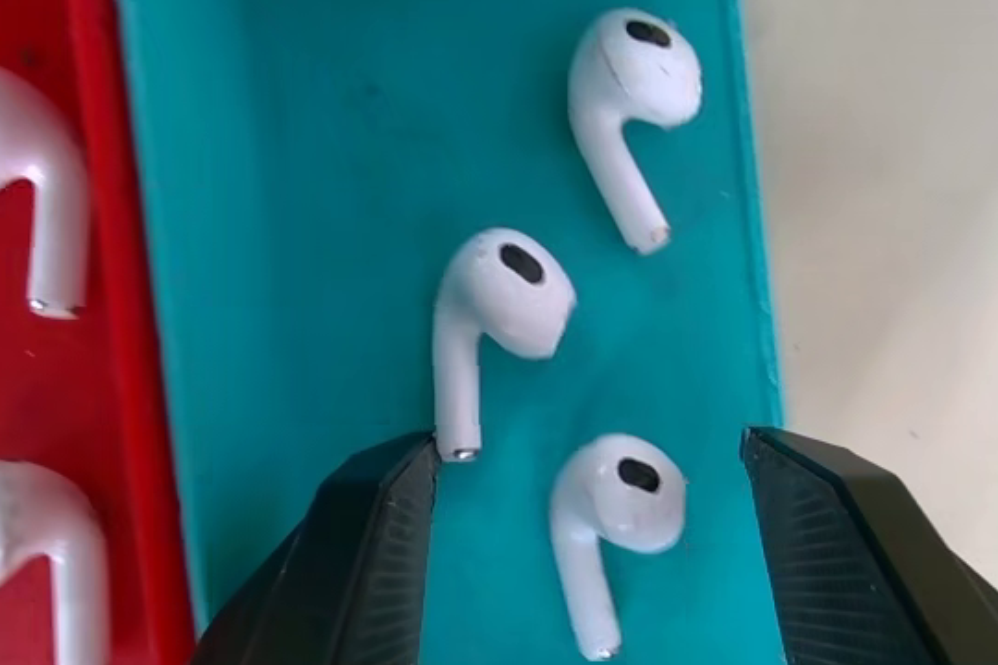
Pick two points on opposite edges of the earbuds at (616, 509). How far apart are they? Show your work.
Physical size: about 2.7 cm
Opposite edges: (565, 603), (651, 446)
Size in pixels = sqrt((651 - 565)^2 + (603 - 446)^2) = 179 px
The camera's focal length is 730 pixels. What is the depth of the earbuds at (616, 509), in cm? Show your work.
Distance from the camera = focal length * physical size / size in pixels = 730 * 2.7 / 179 = 11.0 cm
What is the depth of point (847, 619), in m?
0.071
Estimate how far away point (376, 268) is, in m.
0.113
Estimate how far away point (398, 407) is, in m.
0.112
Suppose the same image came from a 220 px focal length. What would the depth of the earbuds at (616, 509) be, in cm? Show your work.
Distance from the camera = focal length * physical size / size in pixels = 220 * 2.7 / 179 = 3.3 cm
